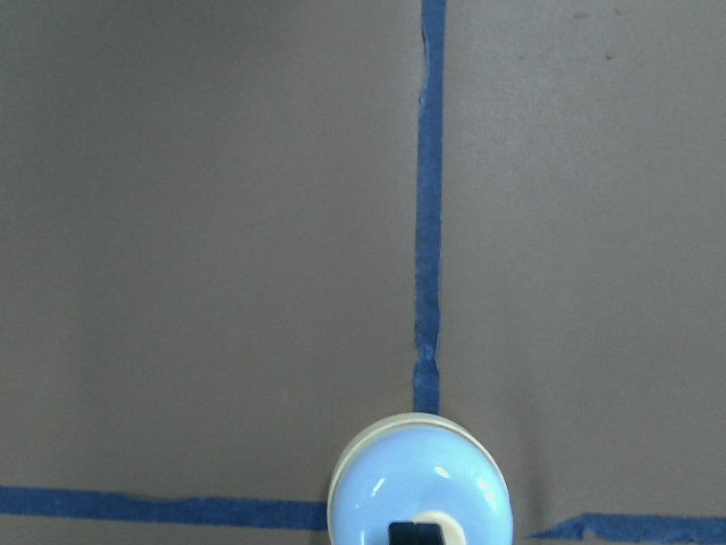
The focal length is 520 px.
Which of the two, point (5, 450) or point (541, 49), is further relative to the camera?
point (541, 49)

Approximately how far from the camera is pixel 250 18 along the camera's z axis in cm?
21.8

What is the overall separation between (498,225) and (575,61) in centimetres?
7.8

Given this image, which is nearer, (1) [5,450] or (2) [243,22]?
(1) [5,450]

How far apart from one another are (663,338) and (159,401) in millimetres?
196

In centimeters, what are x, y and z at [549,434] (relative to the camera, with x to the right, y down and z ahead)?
(7.1, 6.2, 20.0)

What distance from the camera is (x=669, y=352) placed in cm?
20.5

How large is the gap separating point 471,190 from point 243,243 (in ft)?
0.31

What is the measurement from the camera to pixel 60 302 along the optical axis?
0.663ft

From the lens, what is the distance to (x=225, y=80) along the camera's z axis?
215mm

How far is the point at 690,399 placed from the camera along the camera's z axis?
0.665 ft

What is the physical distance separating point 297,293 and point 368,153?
63 millimetres

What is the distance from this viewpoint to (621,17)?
22.2 centimetres

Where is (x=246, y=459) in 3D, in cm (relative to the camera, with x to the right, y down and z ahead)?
(-4.4, 7.0, 19.6)

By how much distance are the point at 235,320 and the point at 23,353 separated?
0.266 feet

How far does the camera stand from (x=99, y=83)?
21.4cm

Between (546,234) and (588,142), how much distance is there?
4.3 centimetres

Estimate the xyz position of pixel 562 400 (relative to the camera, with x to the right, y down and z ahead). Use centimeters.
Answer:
(7.6, 5.0, 20.2)

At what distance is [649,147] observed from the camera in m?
0.21

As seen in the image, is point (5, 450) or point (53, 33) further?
point (53, 33)

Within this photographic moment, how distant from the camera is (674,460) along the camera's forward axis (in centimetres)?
20.0
